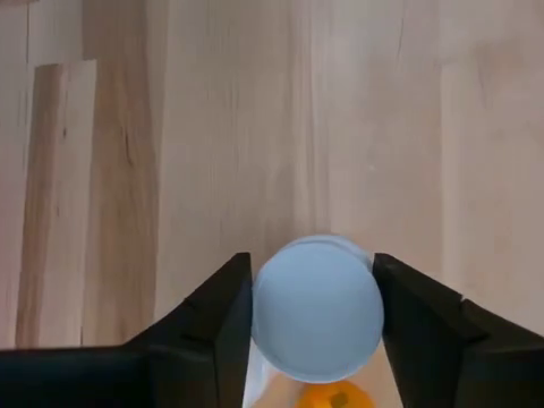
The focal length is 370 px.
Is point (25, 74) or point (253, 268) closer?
point (253, 268)

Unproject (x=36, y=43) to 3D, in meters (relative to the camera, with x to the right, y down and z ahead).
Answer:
(-0.137, -0.094, 0.216)

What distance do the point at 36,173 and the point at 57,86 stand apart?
5.1cm

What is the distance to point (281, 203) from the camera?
0.167m

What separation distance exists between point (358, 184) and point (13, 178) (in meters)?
0.196

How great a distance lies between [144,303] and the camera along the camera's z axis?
0.184m

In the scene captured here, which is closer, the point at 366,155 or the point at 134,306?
the point at 366,155

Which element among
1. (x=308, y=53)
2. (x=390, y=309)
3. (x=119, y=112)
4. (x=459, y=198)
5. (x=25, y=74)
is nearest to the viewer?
(x=390, y=309)

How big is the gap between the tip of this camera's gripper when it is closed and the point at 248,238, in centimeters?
6.6

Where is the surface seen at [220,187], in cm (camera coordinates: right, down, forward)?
(-2.4, -0.8, 17.6)

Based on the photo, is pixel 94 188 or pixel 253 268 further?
pixel 94 188

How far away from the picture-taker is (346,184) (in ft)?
0.522

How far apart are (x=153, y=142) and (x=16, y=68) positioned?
10.8cm

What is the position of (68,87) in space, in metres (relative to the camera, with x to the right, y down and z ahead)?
(-0.114, -0.065, 0.207)

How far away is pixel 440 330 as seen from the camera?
0.065 meters

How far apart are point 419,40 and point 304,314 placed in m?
0.129

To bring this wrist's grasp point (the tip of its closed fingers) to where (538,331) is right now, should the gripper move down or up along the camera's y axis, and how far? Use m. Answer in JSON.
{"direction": "down", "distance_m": 0.029}

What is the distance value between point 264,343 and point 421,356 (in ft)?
0.124

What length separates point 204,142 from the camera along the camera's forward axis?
180mm

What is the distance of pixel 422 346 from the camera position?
2.85 inches

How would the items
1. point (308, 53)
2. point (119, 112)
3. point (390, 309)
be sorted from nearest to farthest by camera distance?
1. point (390, 309)
2. point (308, 53)
3. point (119, 112)

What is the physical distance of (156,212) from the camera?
7.30 inches

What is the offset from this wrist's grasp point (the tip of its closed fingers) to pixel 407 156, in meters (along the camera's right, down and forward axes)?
(0.043, -0.039, 0.044)

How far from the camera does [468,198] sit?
144mm

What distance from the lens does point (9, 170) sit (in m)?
0.216

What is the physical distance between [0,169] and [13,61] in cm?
6.5

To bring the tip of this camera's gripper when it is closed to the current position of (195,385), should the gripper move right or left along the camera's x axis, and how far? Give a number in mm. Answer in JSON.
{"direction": "left", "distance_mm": 25}
